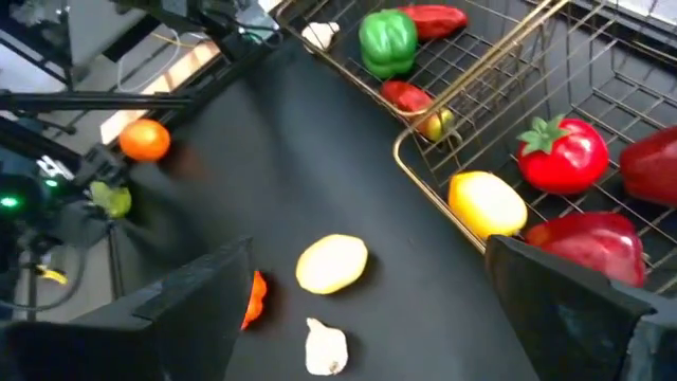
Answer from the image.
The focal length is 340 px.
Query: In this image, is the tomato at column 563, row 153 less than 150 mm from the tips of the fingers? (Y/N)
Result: N.
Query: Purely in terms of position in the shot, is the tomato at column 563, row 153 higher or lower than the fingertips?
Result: Higher.
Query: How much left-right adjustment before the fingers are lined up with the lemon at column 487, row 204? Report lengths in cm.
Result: Right: 11.5 cm.
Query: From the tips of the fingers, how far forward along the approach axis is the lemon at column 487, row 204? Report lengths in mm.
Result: 187 mm.
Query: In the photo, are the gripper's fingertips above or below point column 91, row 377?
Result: Above.
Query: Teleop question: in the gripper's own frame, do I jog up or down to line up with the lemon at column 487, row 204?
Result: Down.
